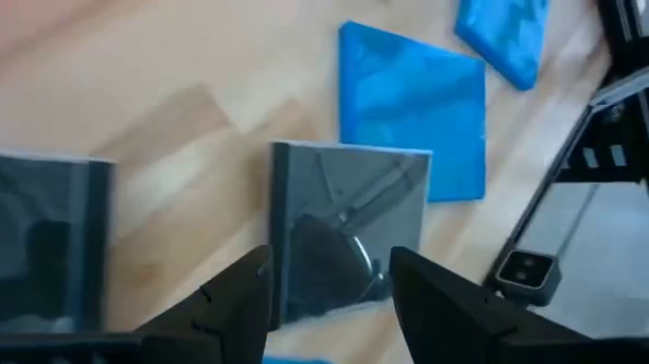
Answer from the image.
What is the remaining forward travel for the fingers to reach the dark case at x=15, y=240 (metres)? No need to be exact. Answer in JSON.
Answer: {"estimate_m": 0.05}
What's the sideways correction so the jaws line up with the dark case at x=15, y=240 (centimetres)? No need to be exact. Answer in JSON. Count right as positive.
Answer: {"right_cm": -14}
